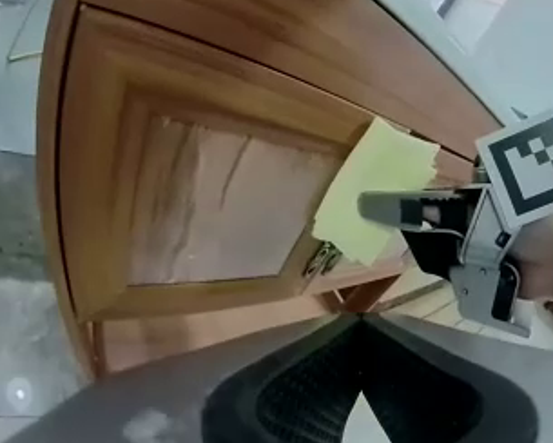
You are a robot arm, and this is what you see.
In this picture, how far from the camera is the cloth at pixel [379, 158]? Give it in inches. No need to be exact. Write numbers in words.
nine inches

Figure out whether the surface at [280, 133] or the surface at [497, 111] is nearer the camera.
the surface at [280, 133]

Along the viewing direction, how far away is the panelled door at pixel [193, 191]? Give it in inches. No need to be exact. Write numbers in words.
nine inches

